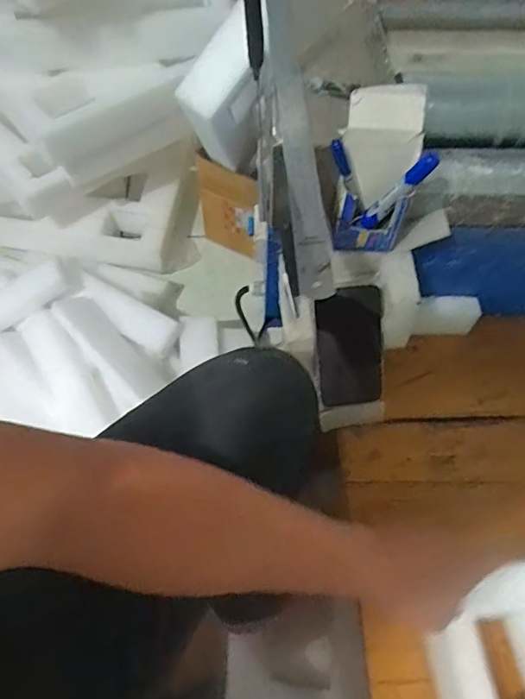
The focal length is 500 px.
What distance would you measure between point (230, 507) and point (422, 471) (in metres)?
0.378

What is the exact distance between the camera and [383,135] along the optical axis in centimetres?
46.5

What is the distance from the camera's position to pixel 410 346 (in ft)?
2.366

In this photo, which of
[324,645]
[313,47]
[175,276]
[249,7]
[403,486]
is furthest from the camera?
[175,276]

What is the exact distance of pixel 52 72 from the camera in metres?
0.918

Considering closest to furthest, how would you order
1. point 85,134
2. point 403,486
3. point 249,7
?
point 249,7 → point 403,486 → point 85,134

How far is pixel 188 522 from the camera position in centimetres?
31.3

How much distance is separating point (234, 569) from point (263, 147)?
40.0 cm

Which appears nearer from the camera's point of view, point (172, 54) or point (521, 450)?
point (521, 450)

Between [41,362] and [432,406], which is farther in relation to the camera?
[41,362]

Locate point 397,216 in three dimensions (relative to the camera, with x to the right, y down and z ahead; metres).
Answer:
(0.137, -0.135, 0.510)

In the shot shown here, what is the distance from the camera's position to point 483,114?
1.777ft

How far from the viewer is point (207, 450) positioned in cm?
39.1

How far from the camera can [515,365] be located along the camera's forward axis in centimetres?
69.8

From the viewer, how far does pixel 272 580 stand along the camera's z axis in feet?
1.137

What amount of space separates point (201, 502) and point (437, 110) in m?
0.466

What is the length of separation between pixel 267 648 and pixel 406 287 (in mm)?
561

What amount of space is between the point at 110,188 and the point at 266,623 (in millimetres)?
1031

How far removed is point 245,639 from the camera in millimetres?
750

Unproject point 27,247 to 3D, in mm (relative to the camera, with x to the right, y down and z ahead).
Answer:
(-535, -233, 1147)

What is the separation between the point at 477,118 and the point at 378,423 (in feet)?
1.214

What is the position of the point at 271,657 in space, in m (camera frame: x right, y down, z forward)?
(0.013, 0.447, 0.732)
